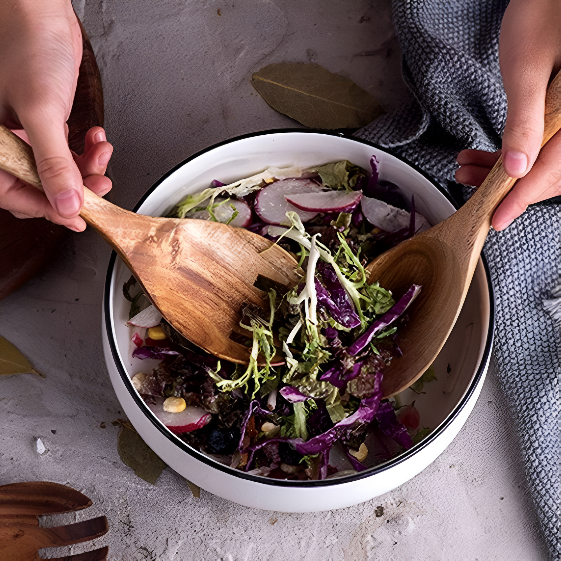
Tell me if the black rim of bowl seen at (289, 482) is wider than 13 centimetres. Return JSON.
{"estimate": true}
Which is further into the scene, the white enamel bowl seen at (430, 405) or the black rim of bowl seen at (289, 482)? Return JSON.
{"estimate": "white enamel bowl"}
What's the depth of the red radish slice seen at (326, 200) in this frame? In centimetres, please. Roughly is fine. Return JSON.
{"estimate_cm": 53}
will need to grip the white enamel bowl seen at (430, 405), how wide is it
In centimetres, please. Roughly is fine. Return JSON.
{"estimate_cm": 23}
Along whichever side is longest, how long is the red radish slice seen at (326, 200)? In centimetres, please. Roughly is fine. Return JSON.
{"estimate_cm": 4}
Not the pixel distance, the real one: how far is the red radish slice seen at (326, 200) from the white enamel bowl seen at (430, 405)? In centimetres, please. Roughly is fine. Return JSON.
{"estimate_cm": 14}
